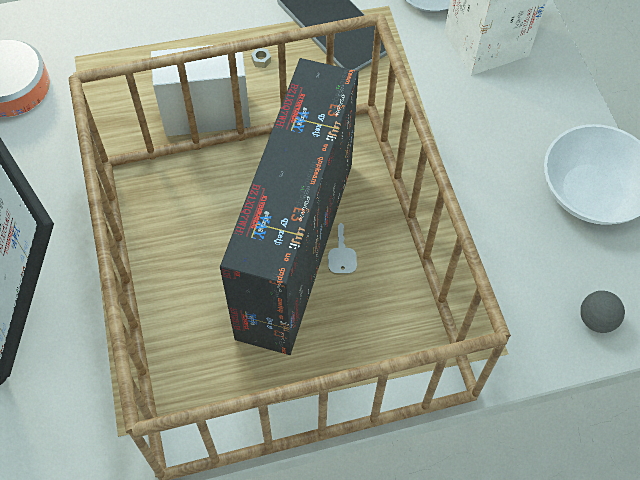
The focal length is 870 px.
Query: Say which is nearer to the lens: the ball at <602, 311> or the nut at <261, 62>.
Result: ball
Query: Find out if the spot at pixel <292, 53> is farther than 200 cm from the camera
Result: nope
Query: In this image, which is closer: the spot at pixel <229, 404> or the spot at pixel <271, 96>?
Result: spot at pixel <229, 404>
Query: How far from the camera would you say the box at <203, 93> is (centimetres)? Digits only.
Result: 87.9
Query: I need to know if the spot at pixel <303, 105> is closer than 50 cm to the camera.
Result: nope
